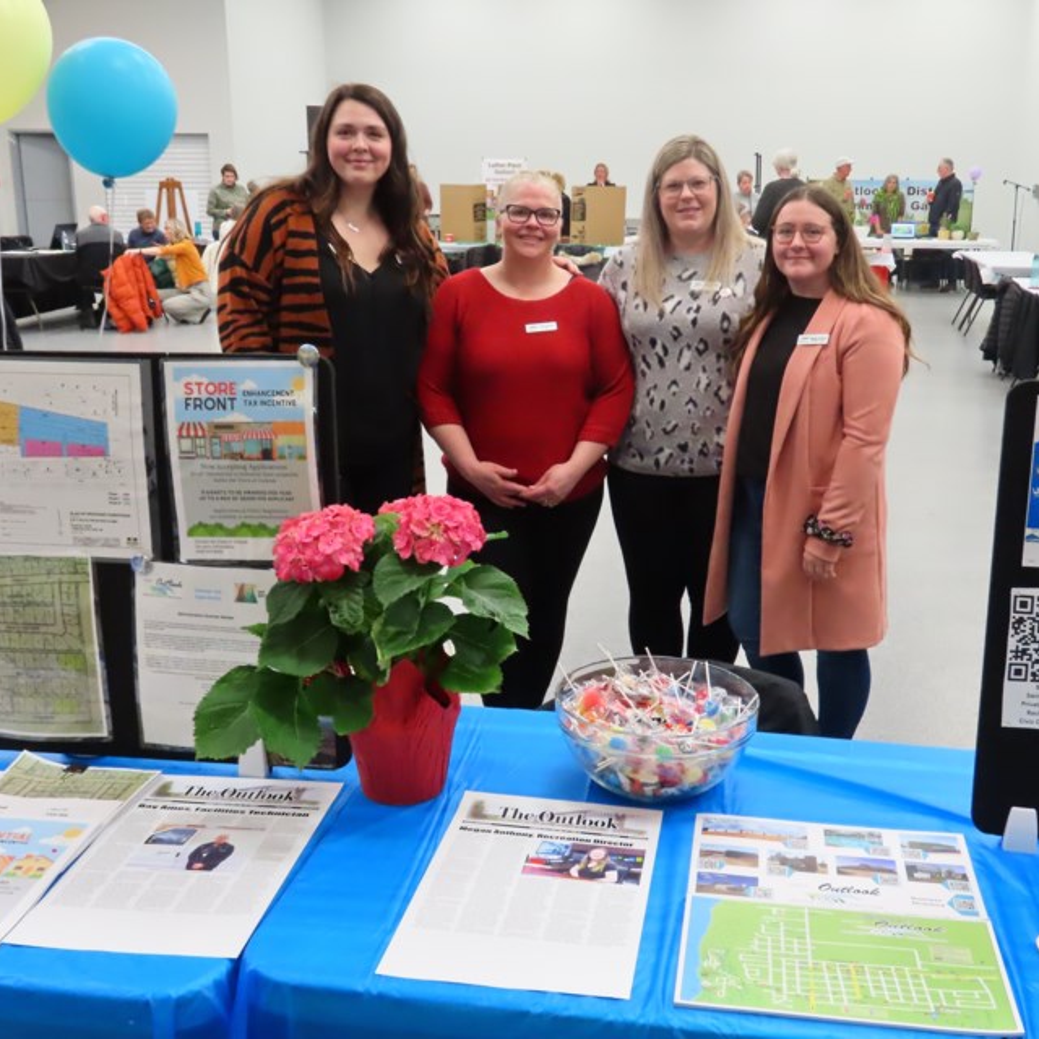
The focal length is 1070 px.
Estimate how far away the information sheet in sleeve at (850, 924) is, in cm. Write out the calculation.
Edge pixels: (674, 984), (1022, 1019)
Actual size ≈ 35.6 cm
Size in pixels = √((1022 − 674)² + (1019 − 984)²) = 350 px
Depth = focal length × actual size / size in pixels = 1070 × 35.6 / 350 = 108.8 cm
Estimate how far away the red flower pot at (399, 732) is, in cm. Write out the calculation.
Edge pixels: (405, 659), (405, 805)
Actual size ≈ 17.7 cm
Size in pixels = 805 − 659 = 146 px
Depth = focal length × actual size / size in pixels = 1070 × 17.7 / 146 = 129.7 cm
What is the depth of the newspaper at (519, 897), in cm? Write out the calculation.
Edge pixels: (414, 888), (646, 911)
Actual size ≈ 24.6 cm
Size in pixels = √((646 − 414)² + (911 − 888)²) = 233 px
Depth = focal length × actual size / size in pixels = 1070 × 24.6 / 233 = 113.0 cm
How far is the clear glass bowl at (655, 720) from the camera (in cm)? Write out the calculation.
Edge pixels: (554, 712), (759, 712)
Actual size ≈ 25.0 cm
Size in pixels = 759 − 554 = 205 px
Depth = focal length × actual size / size in pixels = 1070 × 25.0 / 205 = 130.5 cm
